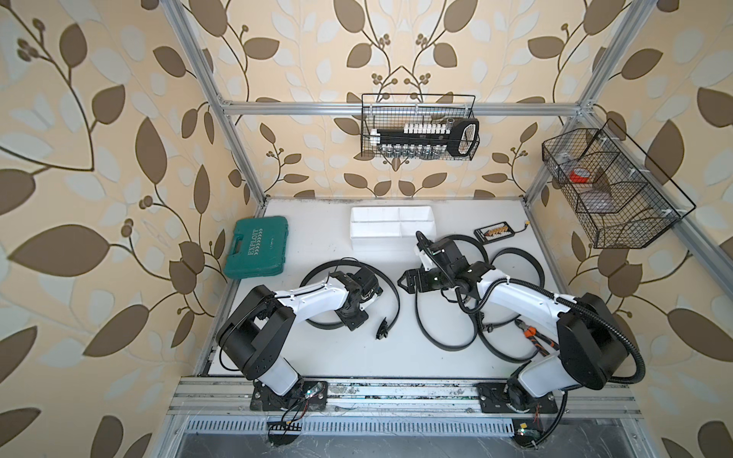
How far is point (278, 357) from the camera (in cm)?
49.3
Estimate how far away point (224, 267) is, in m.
0.982
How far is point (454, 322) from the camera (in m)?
0.887
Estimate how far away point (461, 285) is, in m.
0.631
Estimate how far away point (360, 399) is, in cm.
76.4
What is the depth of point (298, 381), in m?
0.656
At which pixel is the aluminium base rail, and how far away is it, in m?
(225, 397), 0.768 m
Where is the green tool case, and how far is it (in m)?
(259, 245), 1.009 m
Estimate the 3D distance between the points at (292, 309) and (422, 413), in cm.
49.8
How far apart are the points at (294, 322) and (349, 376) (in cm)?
42.8
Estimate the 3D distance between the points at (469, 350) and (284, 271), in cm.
66.2
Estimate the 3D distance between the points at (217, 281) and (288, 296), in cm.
58.7
